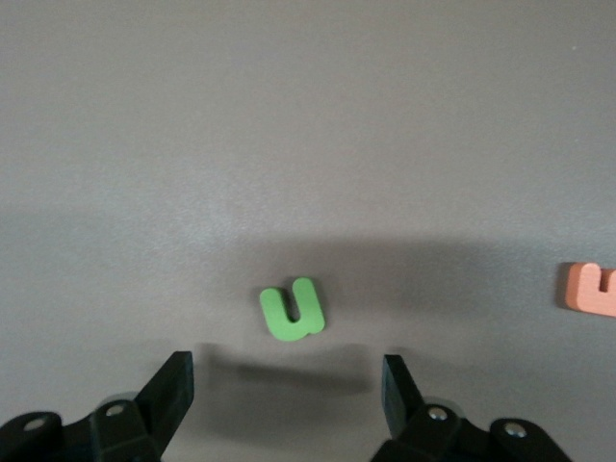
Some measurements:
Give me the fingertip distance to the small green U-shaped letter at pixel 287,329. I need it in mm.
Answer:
24 mm
